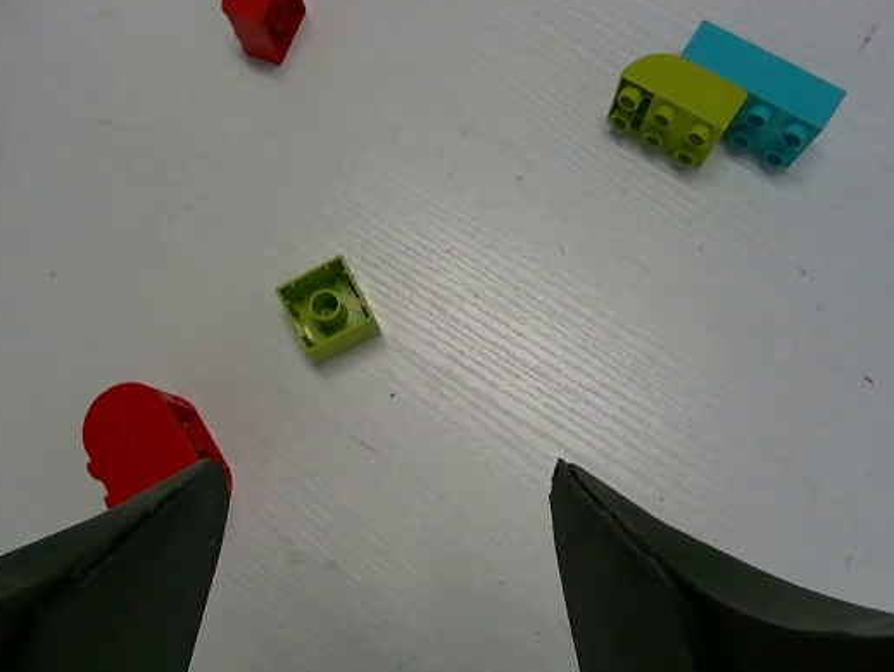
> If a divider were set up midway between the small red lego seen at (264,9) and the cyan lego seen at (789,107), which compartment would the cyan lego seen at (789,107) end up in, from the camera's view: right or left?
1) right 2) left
1
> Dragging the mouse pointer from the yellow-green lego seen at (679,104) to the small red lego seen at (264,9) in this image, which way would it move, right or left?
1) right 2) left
2
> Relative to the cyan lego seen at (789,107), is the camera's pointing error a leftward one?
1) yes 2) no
1
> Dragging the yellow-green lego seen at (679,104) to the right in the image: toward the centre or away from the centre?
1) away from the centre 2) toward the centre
1
